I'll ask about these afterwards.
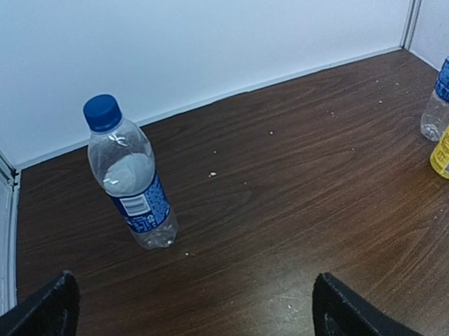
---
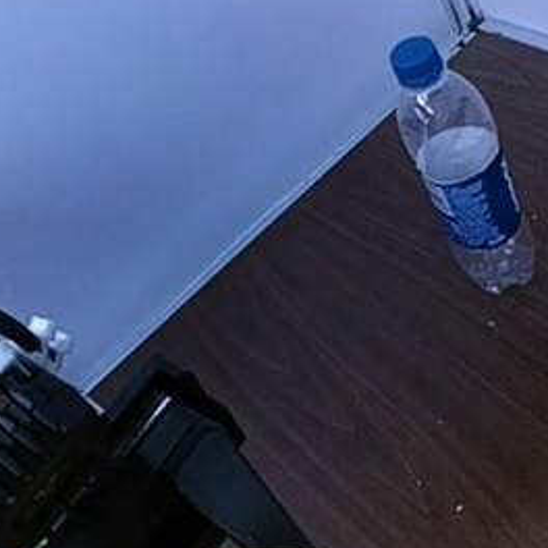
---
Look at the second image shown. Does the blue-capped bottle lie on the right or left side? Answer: right
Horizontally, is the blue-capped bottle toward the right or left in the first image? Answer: left
